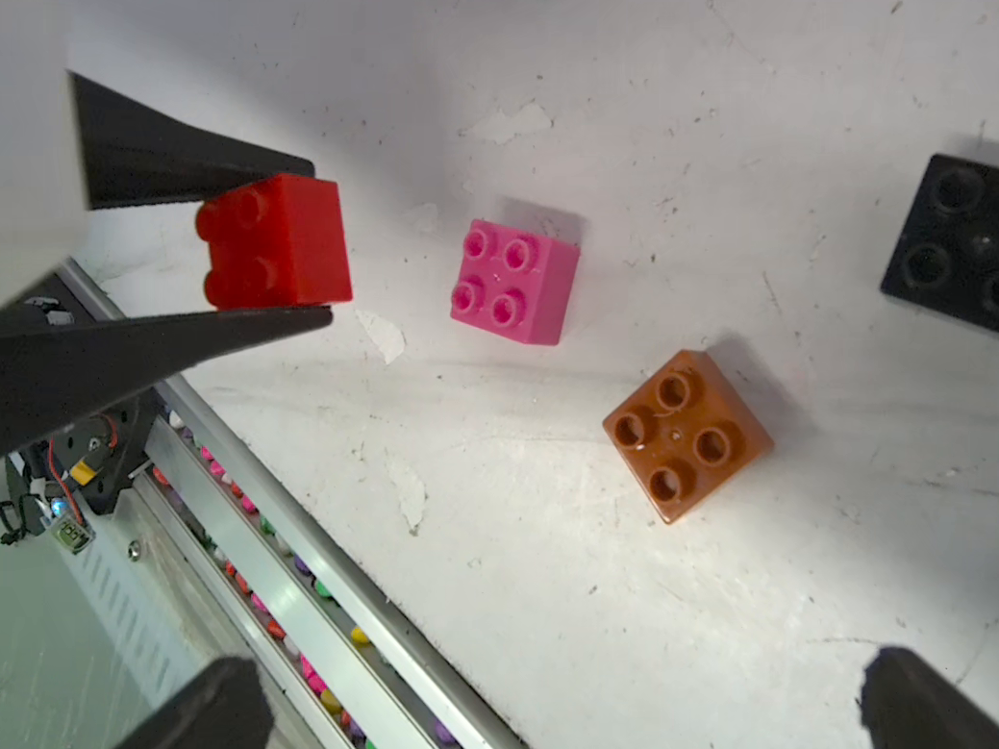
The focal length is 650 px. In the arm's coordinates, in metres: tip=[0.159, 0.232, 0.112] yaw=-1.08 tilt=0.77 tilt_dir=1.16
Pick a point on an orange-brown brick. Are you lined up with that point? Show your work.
Orange-brown brick: pixel (685, 431)
Where the gripper would land if lowered straight down: (741, 554)
Gap right in the picture ≈ -0.009 m
Gap up in the picture ≈ 0.032 m
Picture right, in the arm's axes = (cos(yaw), sin(yaw)) = (cos(-1.08), sin(-1.08)) = (0.471, -0.882)
Picture up, in the arm's axes = (-sin(yaw), cos(yaw)) = (0.882, 0.471)
Move = gap right × picture right + gap up × picture up = -0.009 × (0.471, -0.882) + 0.032 × (0.882, 0.471) = (0.024, 0.023) m
Target = tip + move = (0.159, 0.232) + (0.024, 0.023) = (0.183, 0.255) m
Distance to move = √(0.024² + 0.023²) = 0.033 m
Lined up (within 0.02 m)? 0.033 ≥ 0.02, so no
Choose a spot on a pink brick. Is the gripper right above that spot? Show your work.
Pink brick: pixel (511, 287)
Where the gripper would land if lowered straight down: (741, 554)
Gap right in the picture ≈ -0.064 m
Gap up in the picture ≈ 0.072 m
Picture right, in the arm's axes = (cos(yaw), sin(yaw)) = (cos(-1.08), sin(-1.08)) = (0.471, -0.882)
Picture up, in the arm's axes = (-sin(yaw), cos(yaw)) = (0.882, 0.471)
Move = gap right × picture right + gap up × picture up = -0.064 × (0.471, -0.882) + 0.072 × (0.882, 0.471) = (0.033, 0.090) m
Target = tip + move = (0.159, 0.232) + (0.033, 0.090) = (0.192, 0.322) m
Distance to move = √(0.033² + 0.090²) = 0.096 m
Lined up (within 0.02 m)? 0.096 ≥ 0.02, so no
